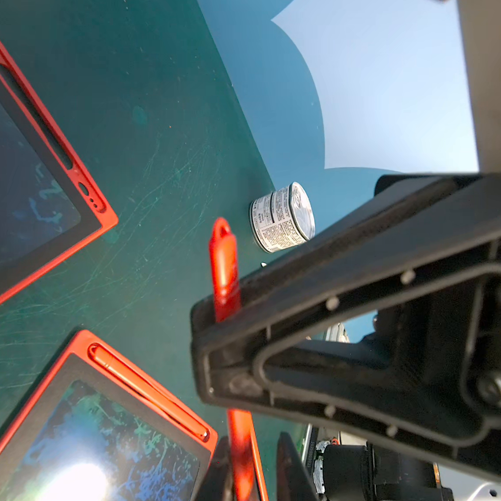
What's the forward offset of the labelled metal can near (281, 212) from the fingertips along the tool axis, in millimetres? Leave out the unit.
282
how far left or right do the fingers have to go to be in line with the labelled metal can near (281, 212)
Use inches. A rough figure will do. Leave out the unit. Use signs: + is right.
+1
